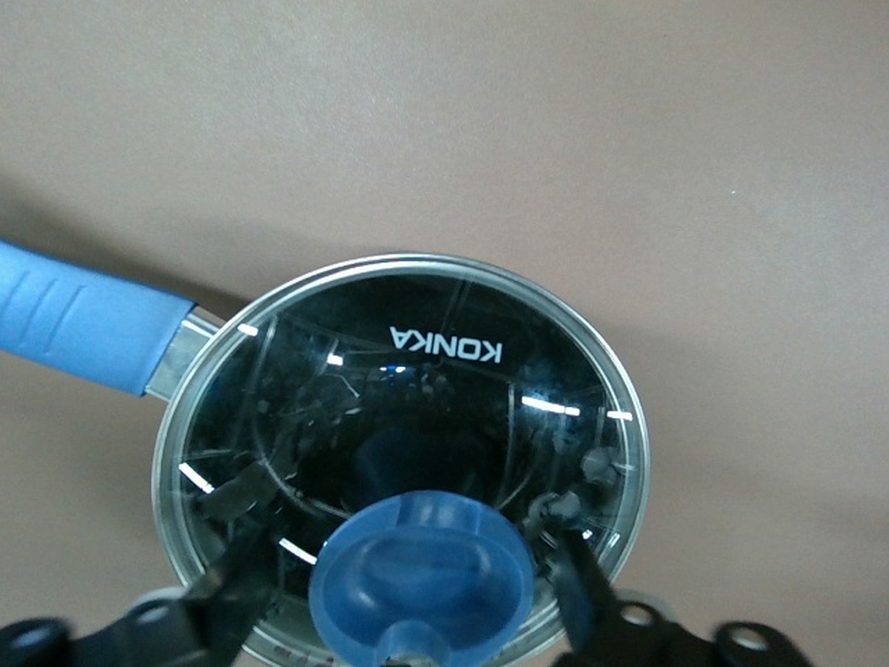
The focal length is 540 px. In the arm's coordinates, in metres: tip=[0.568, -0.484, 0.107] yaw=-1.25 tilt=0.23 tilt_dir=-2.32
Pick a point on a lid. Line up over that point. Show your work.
Lid: pixel (381, 378)
Going straight down, the gripper lands at: (415, 543)
Offset right in the image ≈ -0.009 m
Offset up in the image ≈ 0.041 m
Image right, in the arm's axes = (cos(yaw), sin(yaw)) = (cos(-1.25), sin(-1.25)) = (0.315, -0.949)
Image up, in the arm's axes = (-sin(yaw), cos(yaw)) = (0.949, 0.315)
Move = offset right · image right + offset up · image up = -0.009 · (0.315, -0.949) + 0.041 · (0.949, 0.315) = (0.036, 0.021) m
Target = tip + move = (0.568, -0.484) + (0.036, 0.021) = (0.604, -0.463) m
Distance to move = √(0.036² + 0.021²) = 0.042 m
Lined up to begin with (within 0.02 m)? 0.042 ≥ 0.02, so no
